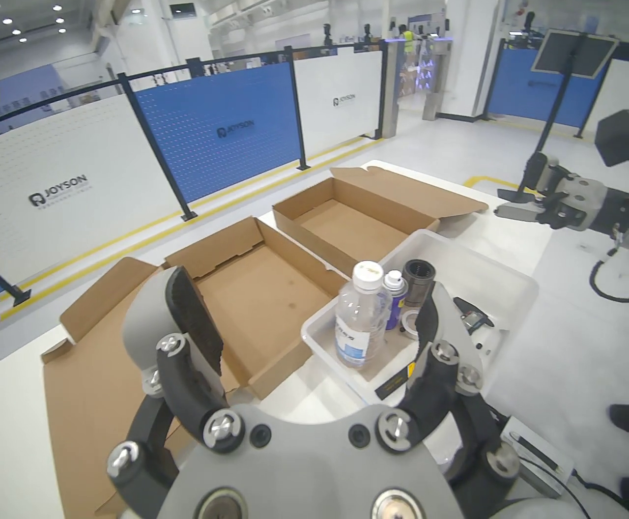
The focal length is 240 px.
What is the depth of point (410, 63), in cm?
334.9
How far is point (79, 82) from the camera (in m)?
2.015
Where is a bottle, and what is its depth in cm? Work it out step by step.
Pixel: (359, 320)
Edge pixels: (335, 307), (387, 321)
Size in the image = √((387 - 335)² + (321 - 307)²) = 54 px
Real size ≈ 6.1 cm
Distance from the camera = focal length · real size / size in the image = 240 · 6.1 / 54 = 27.1 cm
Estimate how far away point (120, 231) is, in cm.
200.3
